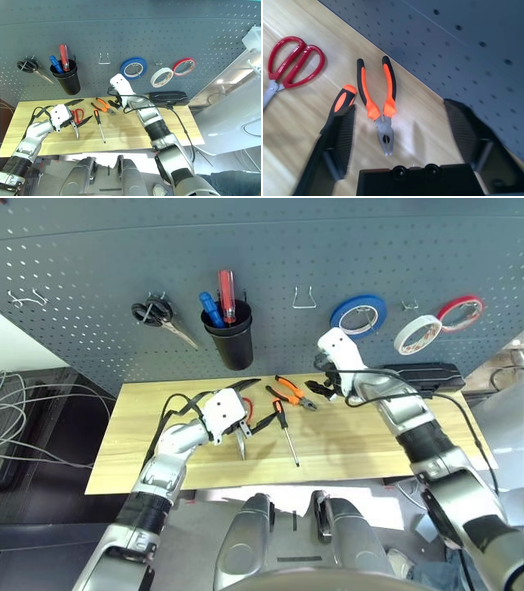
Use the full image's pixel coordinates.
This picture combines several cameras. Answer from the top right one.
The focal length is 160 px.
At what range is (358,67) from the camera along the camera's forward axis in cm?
24.3

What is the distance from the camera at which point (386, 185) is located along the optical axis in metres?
0.060

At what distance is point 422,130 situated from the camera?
0.247 meters

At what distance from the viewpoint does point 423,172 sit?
65 mm

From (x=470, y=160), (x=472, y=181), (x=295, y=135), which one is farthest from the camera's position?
(x=295, y=135)

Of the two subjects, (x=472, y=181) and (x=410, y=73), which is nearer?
(x=472, y=181)

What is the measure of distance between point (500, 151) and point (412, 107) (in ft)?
0.609

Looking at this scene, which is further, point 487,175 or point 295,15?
point 295,15

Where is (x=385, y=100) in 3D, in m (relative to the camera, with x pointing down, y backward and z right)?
(0.004, -0.253, -0.010)

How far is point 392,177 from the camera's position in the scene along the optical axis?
0.206 ft

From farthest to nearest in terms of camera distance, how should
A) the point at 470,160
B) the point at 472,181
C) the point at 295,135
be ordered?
the point at 295,135 > the point at 470,160 > the point at 472,181

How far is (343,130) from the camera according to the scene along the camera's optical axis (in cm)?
9.6

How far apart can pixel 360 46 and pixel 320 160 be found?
238 mm

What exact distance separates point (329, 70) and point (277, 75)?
0.255 ft

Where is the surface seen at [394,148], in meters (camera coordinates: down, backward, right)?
(0.075, -0.236, 0.004)

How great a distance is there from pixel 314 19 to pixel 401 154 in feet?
0.912

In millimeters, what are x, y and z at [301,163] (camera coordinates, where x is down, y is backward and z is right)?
(93, -225, -127)

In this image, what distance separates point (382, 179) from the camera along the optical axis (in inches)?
2.45

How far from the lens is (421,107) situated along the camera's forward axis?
10.05 inches

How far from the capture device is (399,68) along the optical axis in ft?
0.880

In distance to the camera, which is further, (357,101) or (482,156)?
(357,101)

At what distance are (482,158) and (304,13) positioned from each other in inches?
13.57

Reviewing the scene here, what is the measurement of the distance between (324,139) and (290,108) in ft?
0.675
